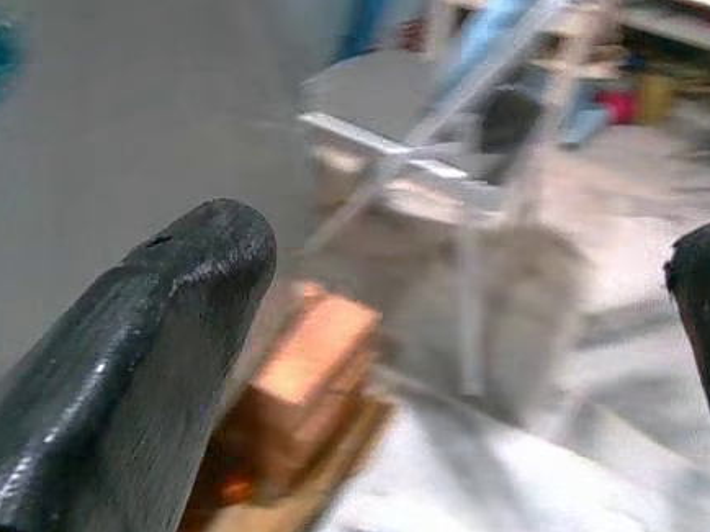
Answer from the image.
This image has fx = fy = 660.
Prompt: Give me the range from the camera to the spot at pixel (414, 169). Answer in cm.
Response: 95.3 cm

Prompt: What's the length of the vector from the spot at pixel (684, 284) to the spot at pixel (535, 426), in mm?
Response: 1072 mm

